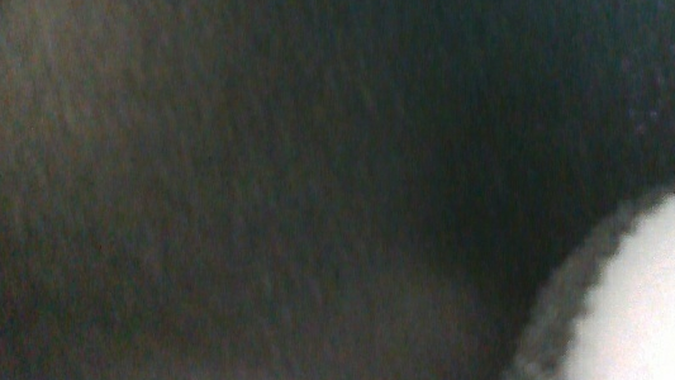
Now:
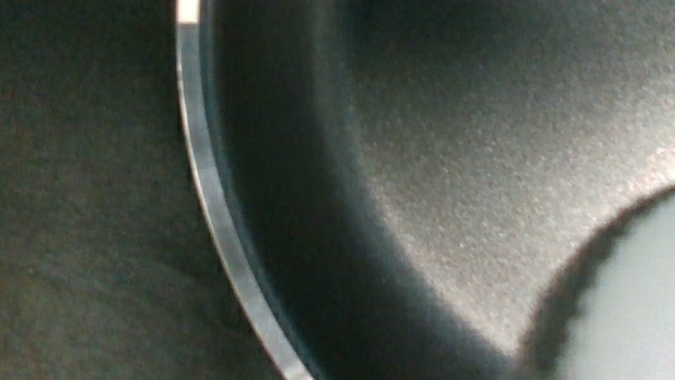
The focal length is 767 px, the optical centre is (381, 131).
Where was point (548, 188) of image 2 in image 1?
out of view
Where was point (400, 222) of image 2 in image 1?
out of view
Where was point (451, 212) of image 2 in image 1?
out of view
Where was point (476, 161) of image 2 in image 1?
out of view
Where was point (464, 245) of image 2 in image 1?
out of view
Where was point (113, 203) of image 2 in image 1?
out of view
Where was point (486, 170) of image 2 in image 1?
out of view
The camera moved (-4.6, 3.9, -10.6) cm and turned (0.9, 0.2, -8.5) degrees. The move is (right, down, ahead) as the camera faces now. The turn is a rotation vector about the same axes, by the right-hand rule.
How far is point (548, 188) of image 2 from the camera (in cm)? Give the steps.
Match in image 1: out of view, so can't triangulate
Depth by eye ≈ 18.6 cm
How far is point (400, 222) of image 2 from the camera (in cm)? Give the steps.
Match in image 1: out of view, so can't triangulate
Depth by eye ≈ 18.5 cm
